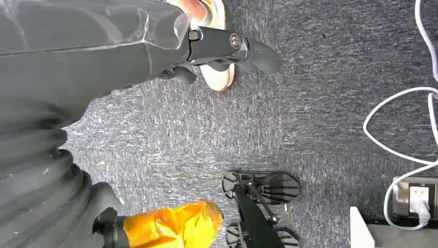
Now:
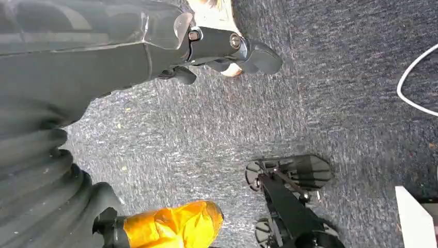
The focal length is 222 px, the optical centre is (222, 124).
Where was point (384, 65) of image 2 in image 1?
[355, 102]
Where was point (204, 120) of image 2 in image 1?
[187, 127]
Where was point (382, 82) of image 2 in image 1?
[352, 117]
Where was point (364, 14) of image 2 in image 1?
[345, 53]
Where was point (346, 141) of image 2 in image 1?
[315, 164]
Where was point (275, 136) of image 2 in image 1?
[253, 151]
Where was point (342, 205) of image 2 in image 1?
[305, 218]
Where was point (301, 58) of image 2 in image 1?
[285, 84]
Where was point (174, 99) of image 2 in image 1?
[159, 103]
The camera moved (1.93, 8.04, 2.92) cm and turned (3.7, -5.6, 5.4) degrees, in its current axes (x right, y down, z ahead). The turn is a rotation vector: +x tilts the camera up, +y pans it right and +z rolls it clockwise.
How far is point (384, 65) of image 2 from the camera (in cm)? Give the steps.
In image 1: (355, 102)
Lens distortion: small
Without the rotation = (355, 102) rotated by (-3.7, 5.6, -5.4) degrees = (383, 101)
Parallax in y = 101 − 65 = 36 px
Pixels from centre = 101 − 124 = -23 px
Depth = (focal length × move down − pixels from centre × move ahead) / parallax = (222 × 8.04 − (-23) × 2.92) / 36 = (1784.88 − (-67.16)) / 36 = 1852.04 / 36 = 51.4 cm
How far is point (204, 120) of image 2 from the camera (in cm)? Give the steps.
In image 1: (187, 127)
Lens distortion: small
Without the rotation = (187, 127) rotated by (-3.7, 5.6, -5.4) degrees = (210, 144)
Parallax in y = 144 − 120 = 24 px
Pixels from centre = 144 − 124 = 20 px
Depth = (focal length × move down − pixels from centre × move ahead) / parallax = (222 × 8.04 − 20 × 2.92) / 24 = (1784.88 − 58.4) / 24 = 1726.48 / 24 = 71.9 cm
